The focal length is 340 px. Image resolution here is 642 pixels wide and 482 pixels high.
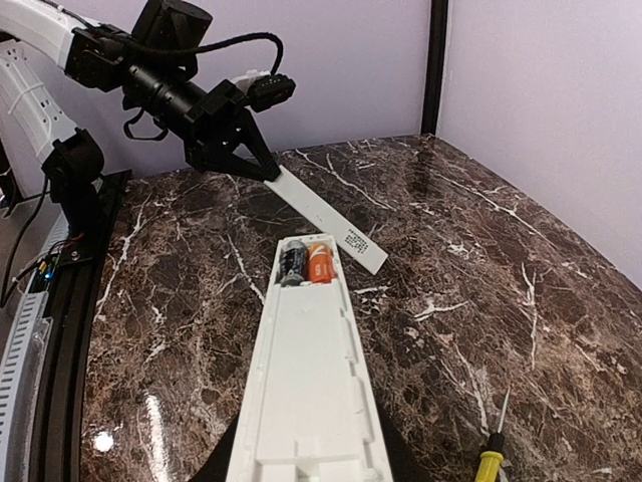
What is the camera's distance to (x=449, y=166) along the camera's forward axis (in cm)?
63.2

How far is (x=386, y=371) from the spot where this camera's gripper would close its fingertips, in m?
0.218

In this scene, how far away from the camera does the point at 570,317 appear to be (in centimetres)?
31.9

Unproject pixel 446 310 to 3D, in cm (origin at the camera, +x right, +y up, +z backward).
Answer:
(14.5, -7.3, -34.4)

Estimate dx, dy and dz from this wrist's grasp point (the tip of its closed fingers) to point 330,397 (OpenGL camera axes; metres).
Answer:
(0.004, 0.020, 0.028)

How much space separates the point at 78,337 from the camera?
0.310 meters

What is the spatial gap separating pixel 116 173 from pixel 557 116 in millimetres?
862

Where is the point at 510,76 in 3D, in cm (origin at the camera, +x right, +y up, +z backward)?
(38.5, 31.9, -53.7)

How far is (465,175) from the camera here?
0.602 m

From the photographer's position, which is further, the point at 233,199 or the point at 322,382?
the point at 233,199

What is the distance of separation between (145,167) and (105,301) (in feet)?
1.323

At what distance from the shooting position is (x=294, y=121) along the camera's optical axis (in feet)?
2.338

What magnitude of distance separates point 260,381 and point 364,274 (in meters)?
0.329

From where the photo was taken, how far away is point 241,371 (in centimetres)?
29.3

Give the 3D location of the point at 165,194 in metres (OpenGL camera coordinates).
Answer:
(-0.254, 0.083, -0.558)

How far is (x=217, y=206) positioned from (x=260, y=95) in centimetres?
21.7

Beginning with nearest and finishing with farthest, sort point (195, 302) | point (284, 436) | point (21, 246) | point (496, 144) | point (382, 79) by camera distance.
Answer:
point (284, 436)
point (195, 302)
point (21, 246)
point (496, 144)
point (382, 79)

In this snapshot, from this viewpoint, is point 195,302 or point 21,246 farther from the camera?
point 21,246

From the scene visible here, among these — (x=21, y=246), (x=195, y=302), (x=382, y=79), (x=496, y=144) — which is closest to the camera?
(x=195, y=302)

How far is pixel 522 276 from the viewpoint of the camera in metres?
0.379

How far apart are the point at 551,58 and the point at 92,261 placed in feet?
2.606

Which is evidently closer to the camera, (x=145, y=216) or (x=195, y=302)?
(x=195, y=302)

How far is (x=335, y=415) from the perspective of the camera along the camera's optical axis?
6.0cm

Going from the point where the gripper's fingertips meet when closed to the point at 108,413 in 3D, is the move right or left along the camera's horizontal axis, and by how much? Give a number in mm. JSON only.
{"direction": "left", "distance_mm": 183}

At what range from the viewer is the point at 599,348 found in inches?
10.99

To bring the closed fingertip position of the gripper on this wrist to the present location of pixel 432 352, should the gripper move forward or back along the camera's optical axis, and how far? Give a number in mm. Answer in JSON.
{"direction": "forward", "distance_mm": 210}

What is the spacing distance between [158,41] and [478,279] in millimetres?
441
